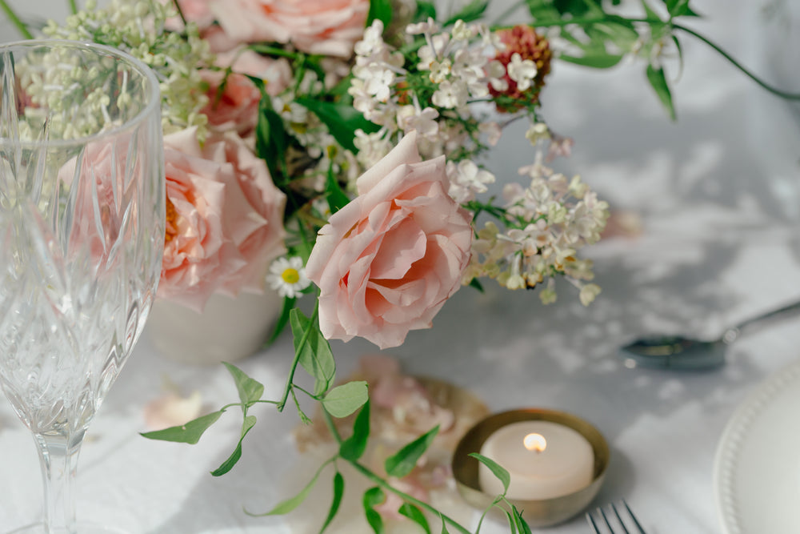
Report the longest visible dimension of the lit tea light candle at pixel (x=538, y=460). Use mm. 50 millimeters
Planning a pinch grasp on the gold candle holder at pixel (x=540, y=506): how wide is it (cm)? 6.8 centimeters
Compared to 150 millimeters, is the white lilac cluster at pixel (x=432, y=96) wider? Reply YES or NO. NO
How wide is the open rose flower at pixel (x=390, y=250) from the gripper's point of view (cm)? 7.8 centimeters
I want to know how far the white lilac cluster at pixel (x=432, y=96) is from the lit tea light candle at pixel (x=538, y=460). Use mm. 168 millimeters
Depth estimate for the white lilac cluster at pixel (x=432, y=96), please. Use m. 0.567 meters
